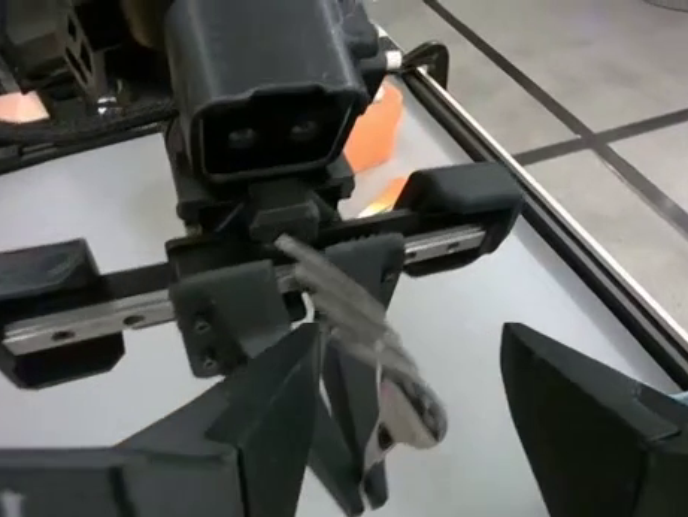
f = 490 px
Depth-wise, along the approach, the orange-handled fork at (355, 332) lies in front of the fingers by 4.0 centimetres.
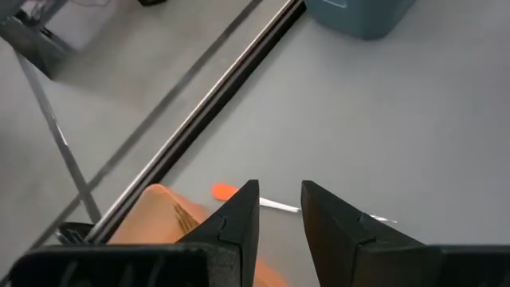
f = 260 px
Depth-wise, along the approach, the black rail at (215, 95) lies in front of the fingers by 26.3 centimetres.
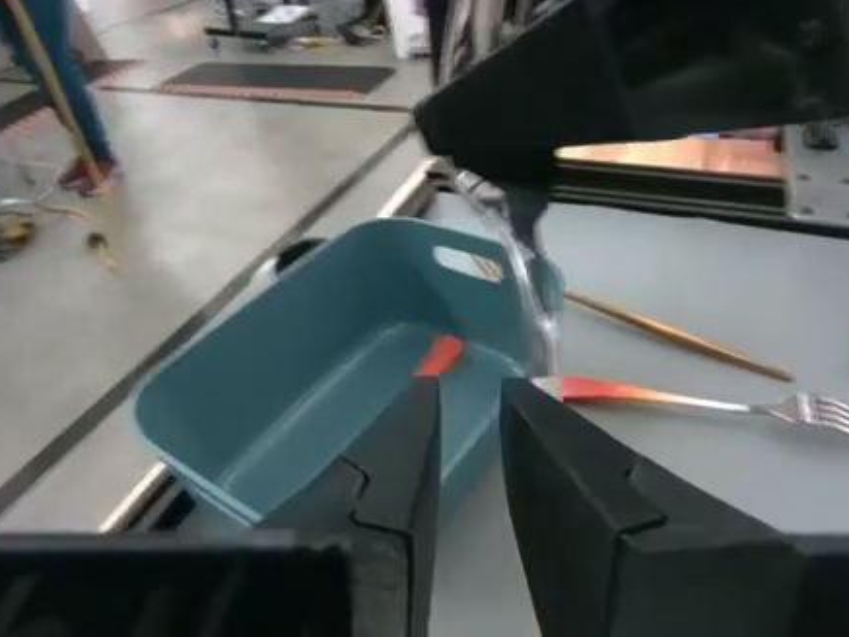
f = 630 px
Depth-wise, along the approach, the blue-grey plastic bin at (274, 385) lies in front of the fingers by 22.1 centimetres.
